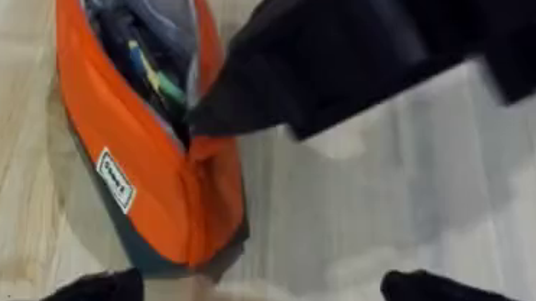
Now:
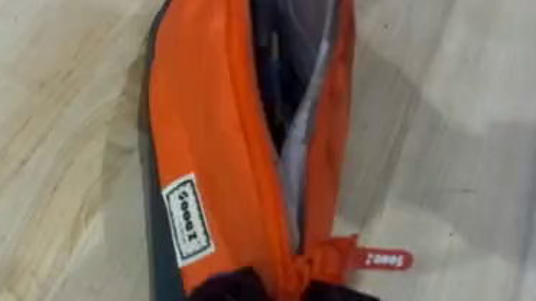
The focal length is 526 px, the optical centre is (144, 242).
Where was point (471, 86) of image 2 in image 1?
hidden
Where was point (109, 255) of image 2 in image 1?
[85, 228]
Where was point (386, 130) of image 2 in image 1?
hidden
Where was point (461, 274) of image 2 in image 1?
[352, 146]
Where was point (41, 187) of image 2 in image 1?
[18, 200]
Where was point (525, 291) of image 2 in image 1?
[405, 140]
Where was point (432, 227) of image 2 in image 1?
hidden
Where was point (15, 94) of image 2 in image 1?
out of view
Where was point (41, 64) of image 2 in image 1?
out of view
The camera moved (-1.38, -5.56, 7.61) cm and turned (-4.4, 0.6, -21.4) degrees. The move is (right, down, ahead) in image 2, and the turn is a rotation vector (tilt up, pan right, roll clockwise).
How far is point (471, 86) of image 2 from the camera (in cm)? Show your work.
Same point in image 1: hidden, so can't triangulate
Depth by eye ≈ 34.7 cm
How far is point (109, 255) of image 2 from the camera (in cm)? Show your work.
Same point in image 1: (85, 228)
Lens distortion: small
With the camera's turn undone = (85, 228) rotated by (4.4, -0.6, 21.4) degrees = (96, 167)
Parallax in y = 167 - 255 = -88 px
Pixels from centre = 167 - 242 = -75 px
Depth = (focal length * move down - pixels from centre * move ahead) / parallax = (526 * (-5.56) - (-75) * 7.61) / (-88) = (-2924.56 - (-570.75)) / (-88) = -2353.81 / (-88) = 26.7 cm
